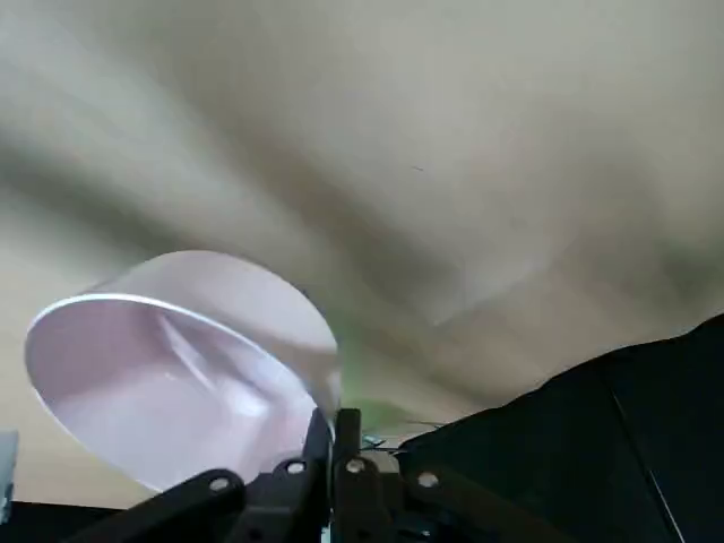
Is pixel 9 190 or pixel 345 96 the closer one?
pixel 345 96

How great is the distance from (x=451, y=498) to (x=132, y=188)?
0.384 meters

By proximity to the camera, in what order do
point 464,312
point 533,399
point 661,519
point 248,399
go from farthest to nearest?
point 533,399
point 661,519
point 464,312
point 248,399

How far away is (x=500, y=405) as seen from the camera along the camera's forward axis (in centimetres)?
85.1

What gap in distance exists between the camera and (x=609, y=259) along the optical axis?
524mm

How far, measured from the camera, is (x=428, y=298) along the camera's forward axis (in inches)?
21.63

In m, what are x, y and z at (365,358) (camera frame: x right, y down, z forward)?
(0.004, 0.126, 0.653)

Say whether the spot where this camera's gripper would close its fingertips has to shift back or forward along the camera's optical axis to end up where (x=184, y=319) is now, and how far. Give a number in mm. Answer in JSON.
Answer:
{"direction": "forward", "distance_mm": 37}

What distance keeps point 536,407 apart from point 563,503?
0.159m

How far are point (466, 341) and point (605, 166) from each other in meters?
0.315

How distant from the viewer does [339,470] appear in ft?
0.358

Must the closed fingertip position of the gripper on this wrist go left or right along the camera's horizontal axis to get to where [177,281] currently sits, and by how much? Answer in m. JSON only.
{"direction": "left", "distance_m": 0.050}

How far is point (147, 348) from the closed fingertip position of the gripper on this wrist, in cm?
10.0

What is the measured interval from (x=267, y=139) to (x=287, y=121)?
0.95 inches

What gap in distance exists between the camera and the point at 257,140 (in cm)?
35.8

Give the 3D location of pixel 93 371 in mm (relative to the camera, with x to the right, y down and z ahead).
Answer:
(-113, 41, 181)

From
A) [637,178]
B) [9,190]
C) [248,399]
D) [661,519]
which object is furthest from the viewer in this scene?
[661,519]

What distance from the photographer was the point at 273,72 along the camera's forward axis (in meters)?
0.316

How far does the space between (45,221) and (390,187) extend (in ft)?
1.053

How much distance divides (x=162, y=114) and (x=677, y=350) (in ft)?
2.571

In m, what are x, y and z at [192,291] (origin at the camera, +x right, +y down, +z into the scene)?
(-0.052, 0.005, 0.134)

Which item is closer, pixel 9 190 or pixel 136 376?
pixel 136 376

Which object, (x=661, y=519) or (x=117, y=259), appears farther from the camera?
(x=661, y=519)

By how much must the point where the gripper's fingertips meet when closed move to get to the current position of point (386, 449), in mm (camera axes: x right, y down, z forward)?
(60, 343, 829)

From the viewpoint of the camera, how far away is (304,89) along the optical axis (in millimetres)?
328

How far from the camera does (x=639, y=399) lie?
2.306 feet

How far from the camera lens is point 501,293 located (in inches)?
21.95
